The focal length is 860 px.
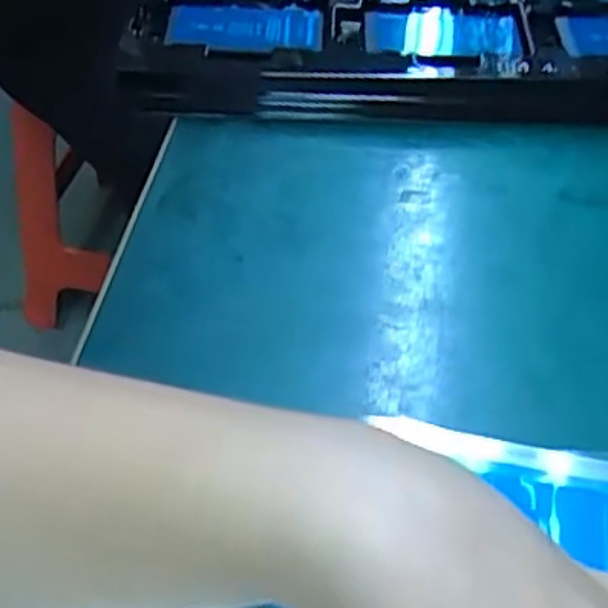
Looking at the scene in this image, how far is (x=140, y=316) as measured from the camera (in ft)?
1.227

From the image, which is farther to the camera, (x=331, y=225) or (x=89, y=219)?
(x=89, y=219)

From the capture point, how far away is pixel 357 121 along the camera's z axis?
0.444 meters

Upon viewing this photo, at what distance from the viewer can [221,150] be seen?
42.5cm

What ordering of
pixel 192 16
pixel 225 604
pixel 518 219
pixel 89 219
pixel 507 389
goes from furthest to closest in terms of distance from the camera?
pixel 89 219 → pixel 192 16 → pixel 518 219 → pixel 507 389 → pixel 225 604

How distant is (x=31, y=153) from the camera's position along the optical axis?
3.609 ft

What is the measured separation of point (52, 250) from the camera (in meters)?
1.166

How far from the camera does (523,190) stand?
0.405 m

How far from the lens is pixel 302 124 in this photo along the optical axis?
44.6cm

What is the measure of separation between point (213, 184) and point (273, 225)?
0.037 meters

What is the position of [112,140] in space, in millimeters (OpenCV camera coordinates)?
(-184, -158, 838)

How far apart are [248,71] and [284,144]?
4.6 centimetres

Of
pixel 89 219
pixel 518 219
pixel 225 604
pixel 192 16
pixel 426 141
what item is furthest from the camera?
pixel 89 219

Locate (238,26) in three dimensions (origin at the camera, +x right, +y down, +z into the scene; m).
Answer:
(-0.035, -0.149, 0.465)

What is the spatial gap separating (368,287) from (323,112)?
0.119 m

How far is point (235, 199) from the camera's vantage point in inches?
15.85

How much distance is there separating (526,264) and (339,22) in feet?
0.660

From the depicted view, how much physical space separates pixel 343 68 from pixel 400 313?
0.466 ft

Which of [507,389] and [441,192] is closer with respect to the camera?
[507,389]

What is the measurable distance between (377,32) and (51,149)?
26.66 inches

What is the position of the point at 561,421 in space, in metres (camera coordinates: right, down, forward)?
(0.097, 0.045, 0.323)

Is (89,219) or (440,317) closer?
(440,317)

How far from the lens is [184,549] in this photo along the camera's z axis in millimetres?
211
